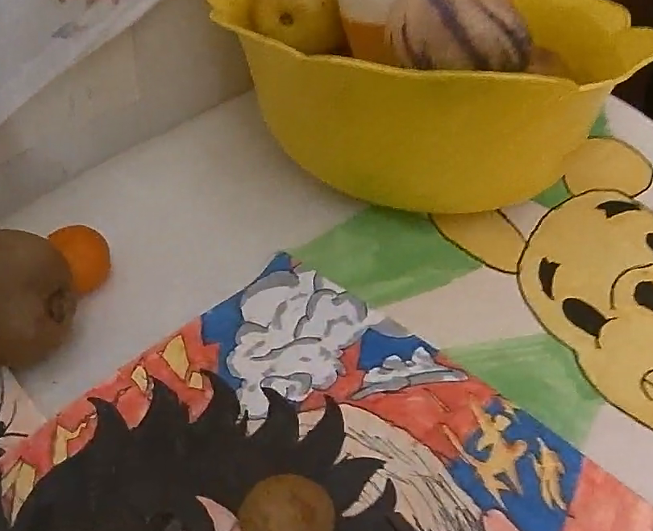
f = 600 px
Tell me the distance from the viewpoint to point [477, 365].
Roughly 0.223 m.
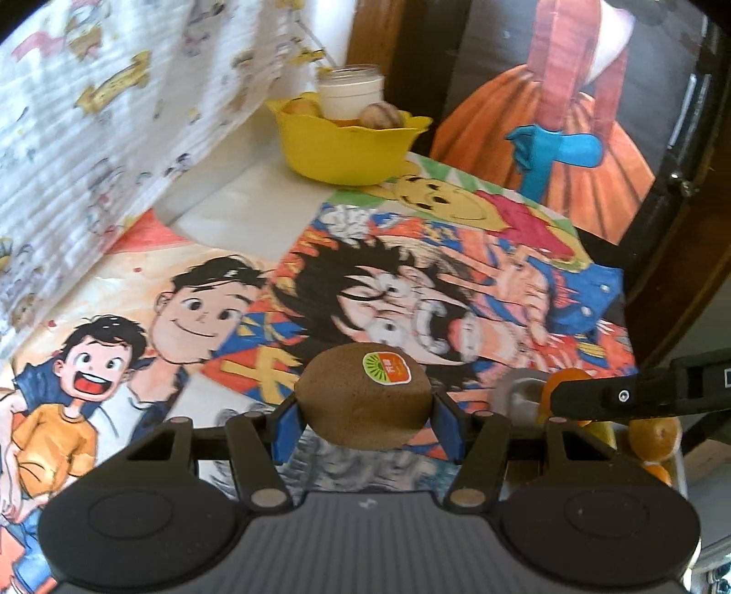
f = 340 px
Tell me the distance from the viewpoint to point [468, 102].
Roughly 0.623 m.
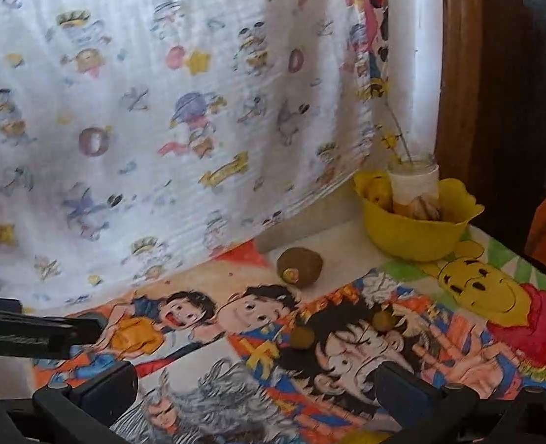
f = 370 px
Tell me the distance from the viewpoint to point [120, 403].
Roughly 0.098 m.
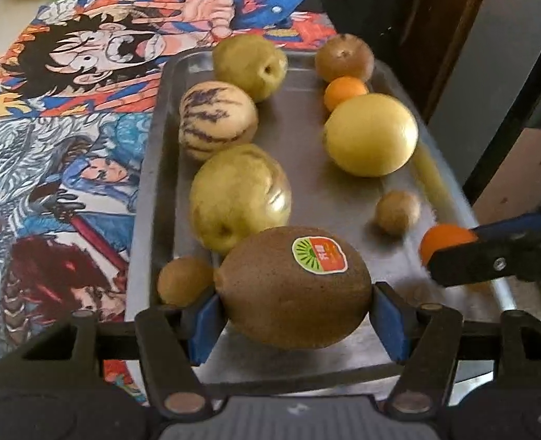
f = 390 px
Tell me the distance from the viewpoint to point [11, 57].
Roughly 0.314 m.
